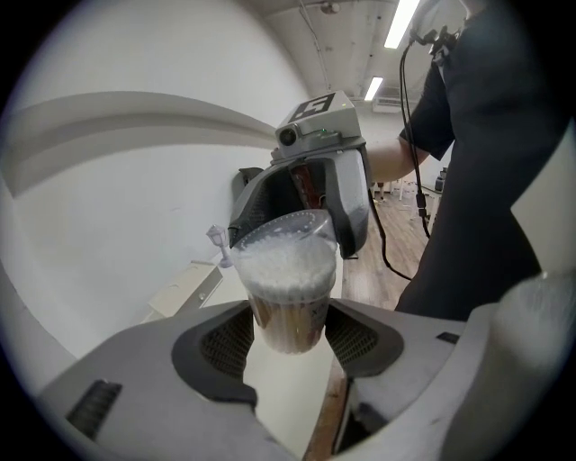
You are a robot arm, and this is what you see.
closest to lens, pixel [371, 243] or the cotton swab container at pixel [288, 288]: the cotton swab container at pixel [288, 288]
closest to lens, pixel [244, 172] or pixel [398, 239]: pixel [244, 172]
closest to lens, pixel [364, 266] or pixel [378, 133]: pixel [364, 266]
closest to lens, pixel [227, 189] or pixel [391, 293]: pixel [227, 189]
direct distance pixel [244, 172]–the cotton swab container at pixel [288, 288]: 3.0ft
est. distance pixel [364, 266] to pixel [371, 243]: 1.9ft
